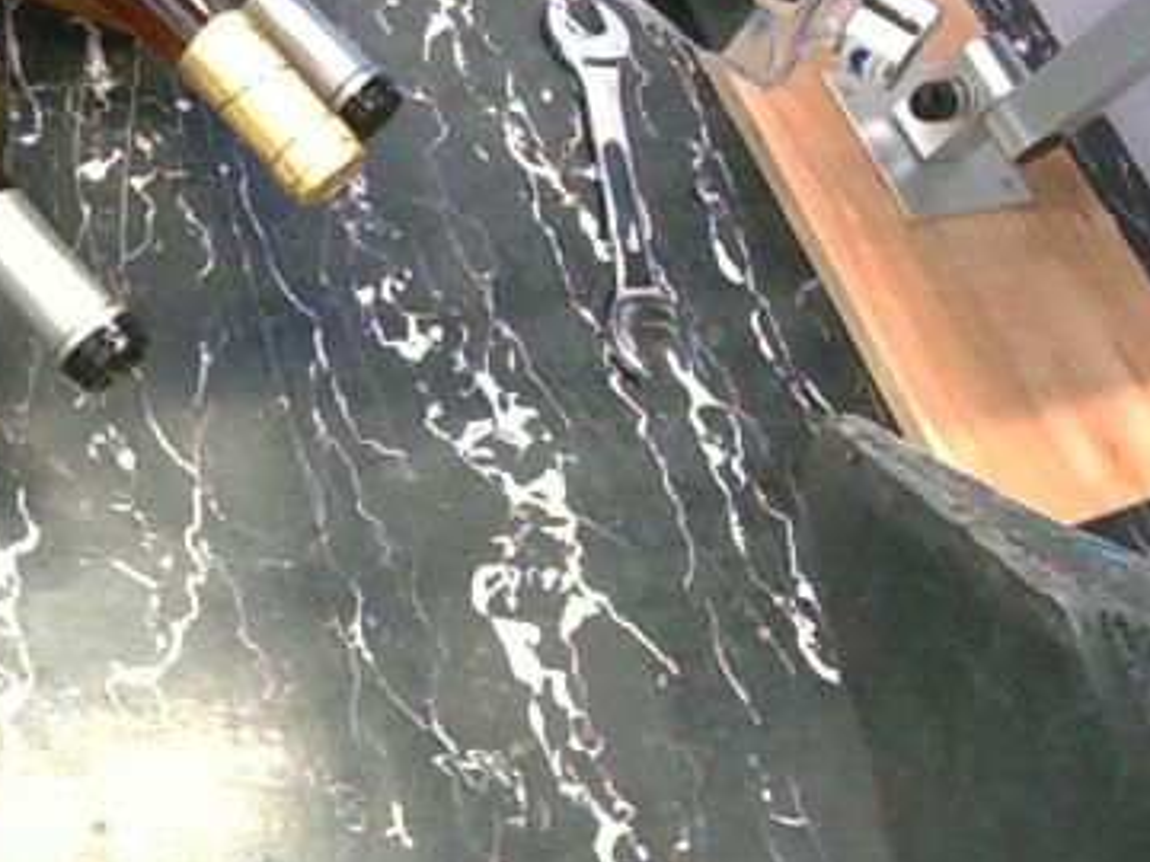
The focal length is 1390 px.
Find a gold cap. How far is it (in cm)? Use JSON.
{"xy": [301, 138], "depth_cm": 43.7}
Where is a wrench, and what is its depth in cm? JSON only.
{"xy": [582, 27], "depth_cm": 73.2}
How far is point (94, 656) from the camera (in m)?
0.476
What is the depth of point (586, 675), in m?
0.537
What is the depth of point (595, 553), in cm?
56.7
